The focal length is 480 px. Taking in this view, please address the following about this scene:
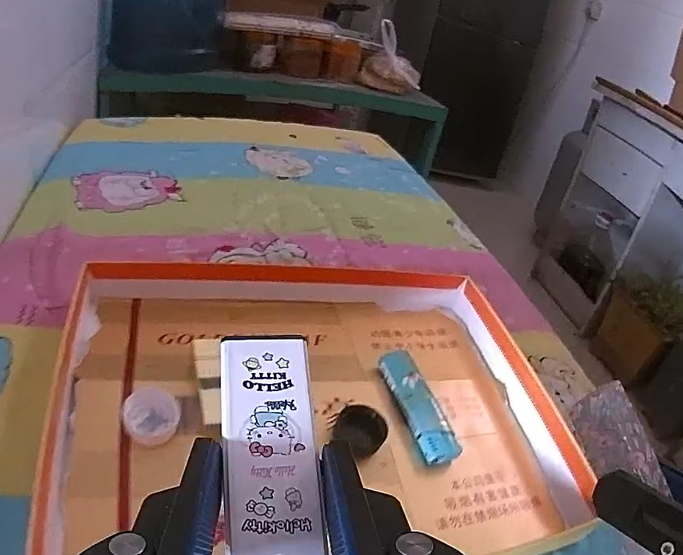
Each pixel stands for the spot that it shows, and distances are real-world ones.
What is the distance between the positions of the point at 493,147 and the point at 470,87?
364mm

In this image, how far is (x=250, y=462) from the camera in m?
0.11

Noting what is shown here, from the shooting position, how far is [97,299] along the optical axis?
0.31 meters

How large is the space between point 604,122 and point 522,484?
1.43 meters

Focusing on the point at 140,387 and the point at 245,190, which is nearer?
the point at 140,387

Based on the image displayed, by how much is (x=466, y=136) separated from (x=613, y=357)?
4.326 feet

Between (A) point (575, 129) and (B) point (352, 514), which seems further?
(A) point (575, 129)

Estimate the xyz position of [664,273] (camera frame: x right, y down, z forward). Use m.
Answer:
(1.077, -0.045, 1.336)

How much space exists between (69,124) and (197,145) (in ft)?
0.78

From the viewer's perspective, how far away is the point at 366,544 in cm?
7.8

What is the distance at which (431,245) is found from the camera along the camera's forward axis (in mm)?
508

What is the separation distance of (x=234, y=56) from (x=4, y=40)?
758mm

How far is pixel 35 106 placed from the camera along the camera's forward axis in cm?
44.6

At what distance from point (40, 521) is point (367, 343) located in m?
0.24

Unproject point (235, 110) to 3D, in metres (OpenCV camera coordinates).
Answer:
(-0.309, -0.516, 1.385)

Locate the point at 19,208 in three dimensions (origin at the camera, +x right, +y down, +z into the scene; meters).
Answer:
(-0.327, -0.080, 0.414)

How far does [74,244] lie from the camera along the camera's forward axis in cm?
36.3

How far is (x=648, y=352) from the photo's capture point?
116.6cm

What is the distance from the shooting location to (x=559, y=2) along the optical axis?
6.429ft

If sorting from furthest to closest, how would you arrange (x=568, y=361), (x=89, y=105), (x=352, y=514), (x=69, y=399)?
(x=89, y=105) → (x=568, y=361) → (x=69, y=399) → (x=352, y=514)

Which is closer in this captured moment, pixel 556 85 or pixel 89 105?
pixel 89 105

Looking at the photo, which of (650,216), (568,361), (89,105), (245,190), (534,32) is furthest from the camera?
(534,32)

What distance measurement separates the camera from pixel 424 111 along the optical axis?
44.06 inches
